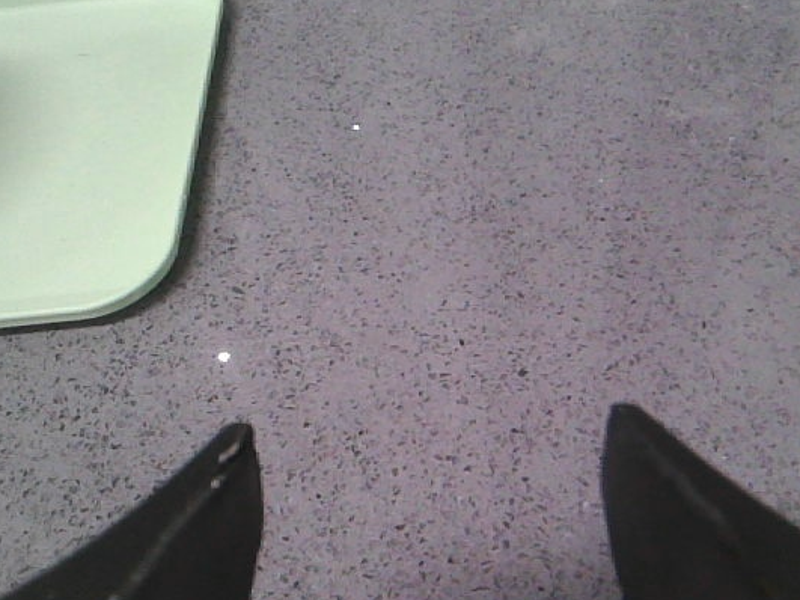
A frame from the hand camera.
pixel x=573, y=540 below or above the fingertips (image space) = Below
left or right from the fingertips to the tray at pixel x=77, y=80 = Left
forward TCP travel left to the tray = 13.0 inches
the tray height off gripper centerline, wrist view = 0.8 inches up
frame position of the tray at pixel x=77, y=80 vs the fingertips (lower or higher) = Higher
